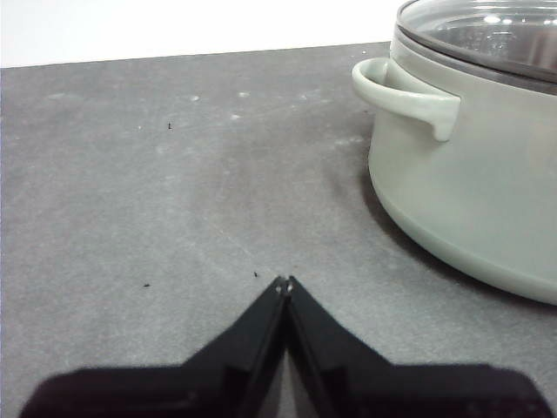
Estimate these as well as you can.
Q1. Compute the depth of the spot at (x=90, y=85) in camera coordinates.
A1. 56.9 cm

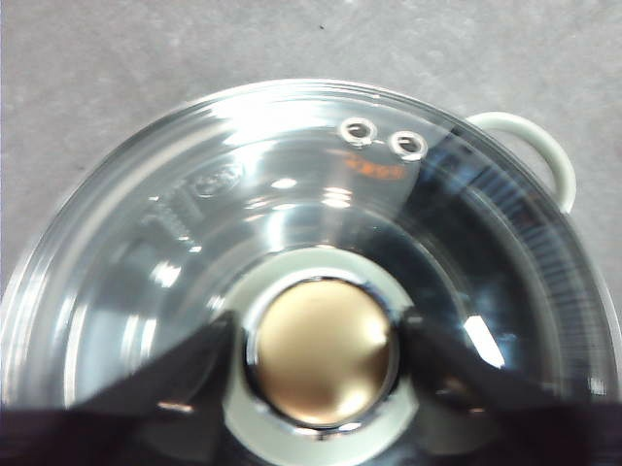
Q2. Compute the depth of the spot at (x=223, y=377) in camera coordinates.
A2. 11.6 cm

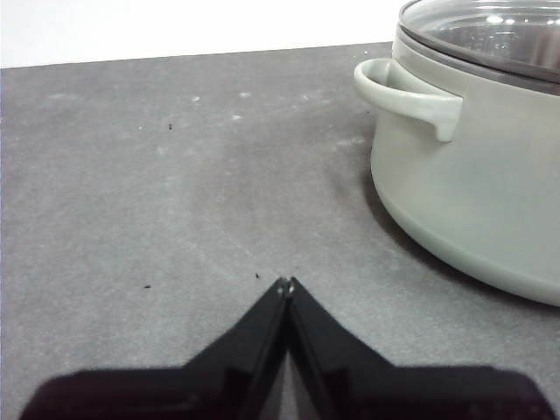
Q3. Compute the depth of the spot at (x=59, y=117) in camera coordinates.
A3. 48.1 cm

